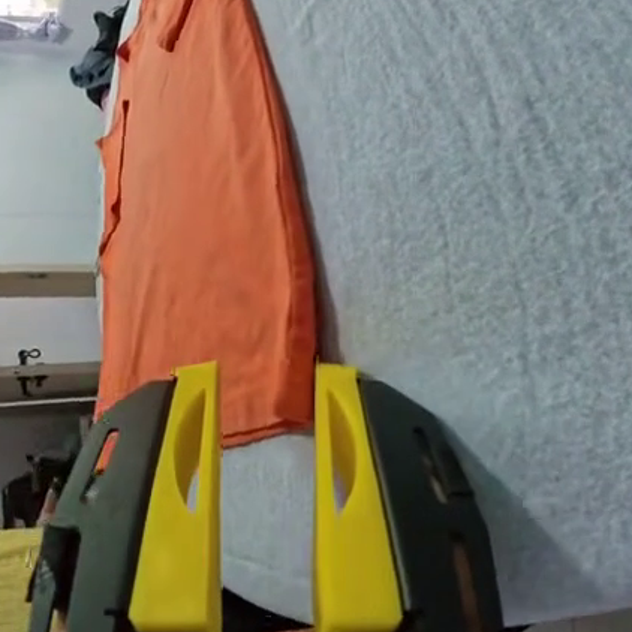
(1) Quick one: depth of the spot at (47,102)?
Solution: 349.5 cm
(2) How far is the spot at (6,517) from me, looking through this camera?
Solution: 169.3 cm
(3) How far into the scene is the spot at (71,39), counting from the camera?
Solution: 389.5 cm
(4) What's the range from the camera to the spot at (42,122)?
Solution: 338.4 cm
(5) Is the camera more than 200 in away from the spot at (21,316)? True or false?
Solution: false
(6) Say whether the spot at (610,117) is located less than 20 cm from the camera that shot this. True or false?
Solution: true
